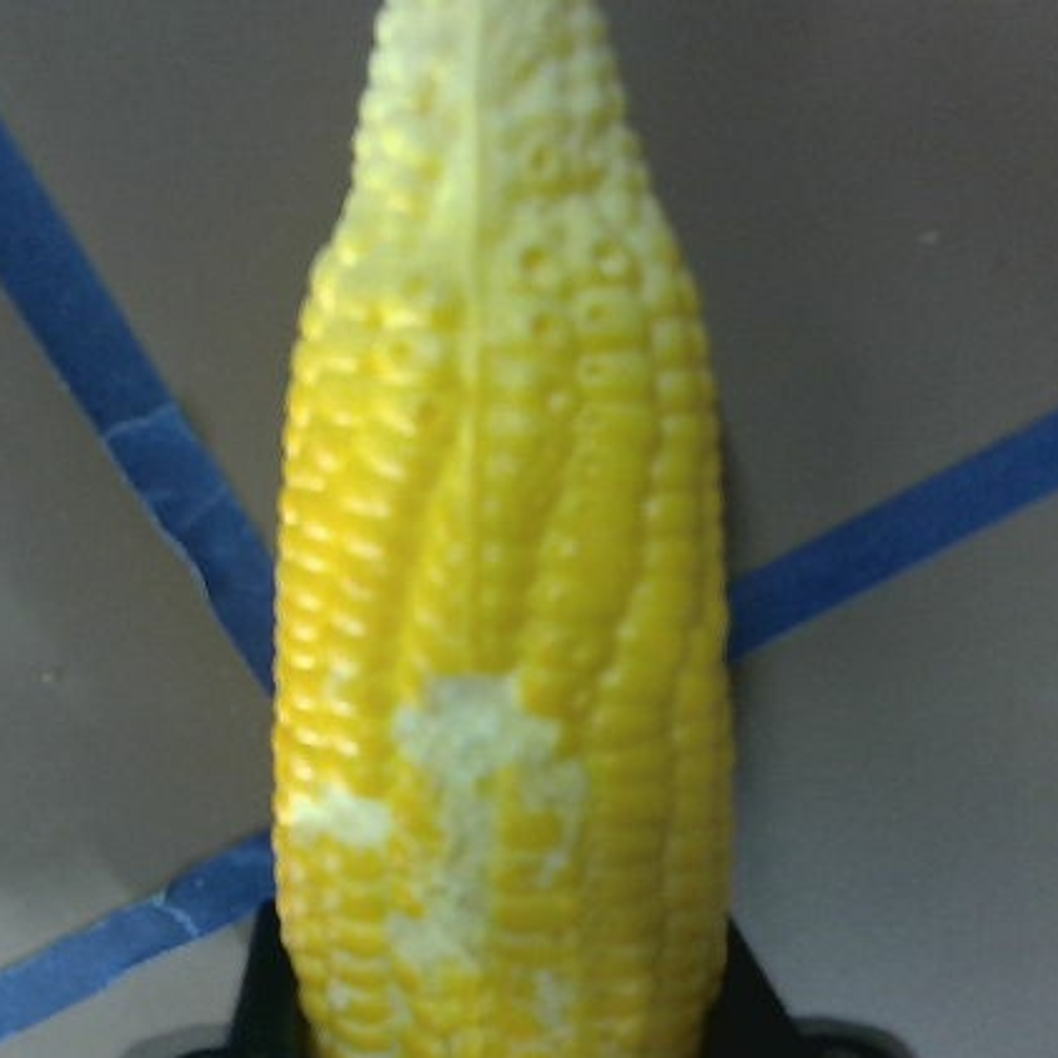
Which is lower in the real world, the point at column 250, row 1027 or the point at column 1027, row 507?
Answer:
point at column 1027, row 507
